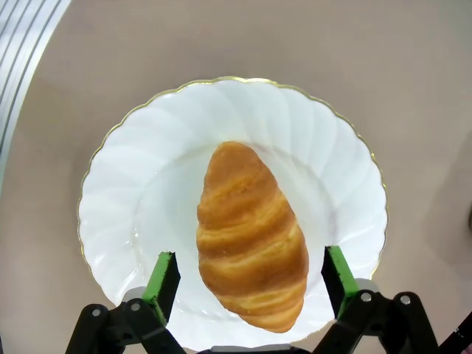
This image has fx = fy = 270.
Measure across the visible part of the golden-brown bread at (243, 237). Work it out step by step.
Real size ≈ 6.4 cm
Endpoints: (197, 237), (303, 237)
Size in pixels = 303 - 197 = 106 px
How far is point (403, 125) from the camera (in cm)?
16.8
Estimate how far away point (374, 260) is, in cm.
18.2
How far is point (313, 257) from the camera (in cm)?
18.5
